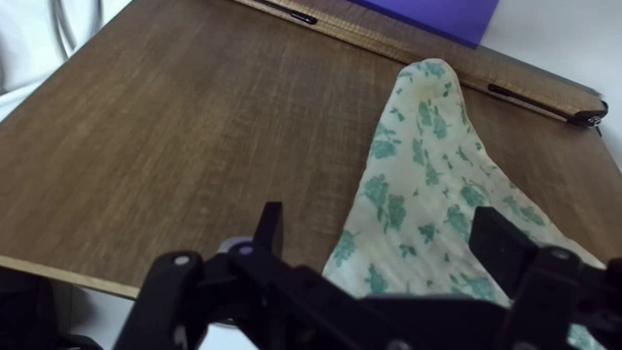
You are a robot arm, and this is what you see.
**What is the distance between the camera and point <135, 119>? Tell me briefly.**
Approximately 7.1 in.

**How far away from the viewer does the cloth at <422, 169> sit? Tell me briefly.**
That's 7.0 in.

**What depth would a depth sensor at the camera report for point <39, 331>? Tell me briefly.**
The depth is 19.3 in.

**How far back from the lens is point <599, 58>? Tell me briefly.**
Estimated at 13.1 in.

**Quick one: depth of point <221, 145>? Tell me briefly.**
That's 7.3 in.

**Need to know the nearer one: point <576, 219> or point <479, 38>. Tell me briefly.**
Point <576, 219>.

